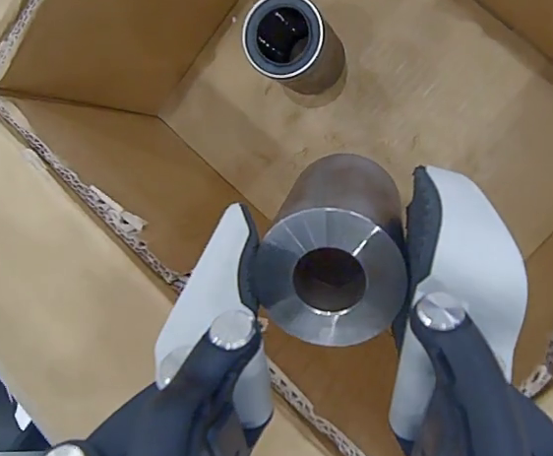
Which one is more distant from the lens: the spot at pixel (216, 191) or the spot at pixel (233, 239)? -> the spot at pixel (216, 191)
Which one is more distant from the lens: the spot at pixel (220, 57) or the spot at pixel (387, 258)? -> the spot at pixel (220, 57)
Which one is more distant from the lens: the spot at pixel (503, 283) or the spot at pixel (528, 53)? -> the spot at pixel (528, 53)
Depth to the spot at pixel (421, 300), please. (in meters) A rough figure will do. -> 0.09 meters
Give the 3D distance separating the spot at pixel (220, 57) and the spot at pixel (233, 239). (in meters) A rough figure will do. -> 0.29 meters
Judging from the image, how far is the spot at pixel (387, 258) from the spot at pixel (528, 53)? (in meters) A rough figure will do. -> 0.27 meters
